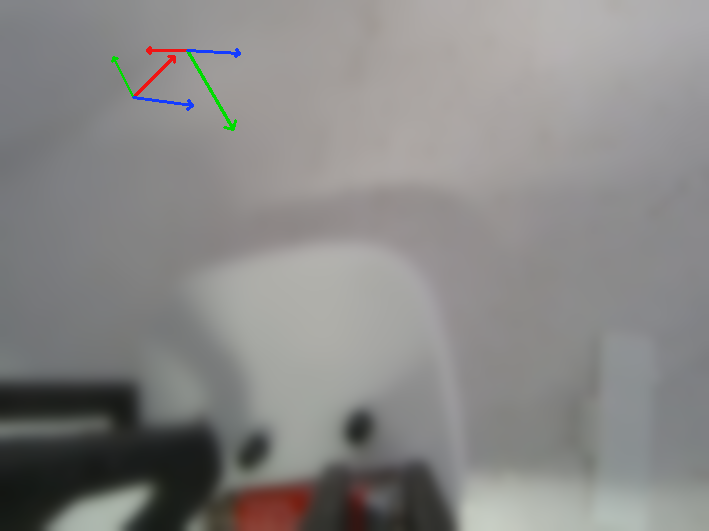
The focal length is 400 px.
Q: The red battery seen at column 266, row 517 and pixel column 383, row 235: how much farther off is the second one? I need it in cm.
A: 4.3 cm
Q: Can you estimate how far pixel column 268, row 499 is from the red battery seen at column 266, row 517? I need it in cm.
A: 0.4 cm
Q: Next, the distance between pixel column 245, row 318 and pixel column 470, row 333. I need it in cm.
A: 7.7 cm
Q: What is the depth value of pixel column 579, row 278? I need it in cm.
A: 13.5 cm
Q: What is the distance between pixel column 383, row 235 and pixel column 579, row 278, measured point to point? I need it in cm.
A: 7.1 cm
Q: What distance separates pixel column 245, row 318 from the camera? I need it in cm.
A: 11.4 cm
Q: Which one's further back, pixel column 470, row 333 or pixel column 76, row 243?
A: pixel column 76, row 243
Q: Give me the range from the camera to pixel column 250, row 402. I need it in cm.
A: 11.2 cm
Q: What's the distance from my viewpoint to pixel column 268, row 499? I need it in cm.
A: 10.7 cm
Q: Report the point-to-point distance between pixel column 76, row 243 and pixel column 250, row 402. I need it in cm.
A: 11.4 cm
